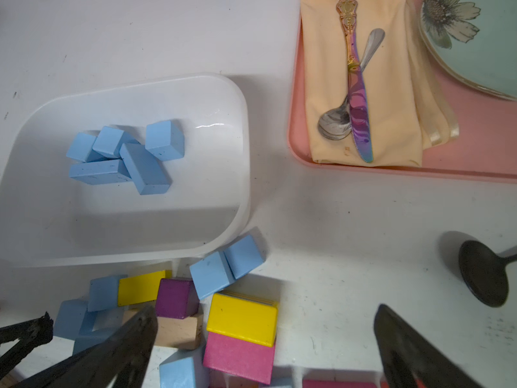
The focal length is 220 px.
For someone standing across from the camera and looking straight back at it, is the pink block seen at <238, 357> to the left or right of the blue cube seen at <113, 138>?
Left.
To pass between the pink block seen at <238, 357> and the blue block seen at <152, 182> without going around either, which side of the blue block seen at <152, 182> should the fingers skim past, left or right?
Right.
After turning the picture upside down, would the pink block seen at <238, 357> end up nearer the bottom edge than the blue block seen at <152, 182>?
No.
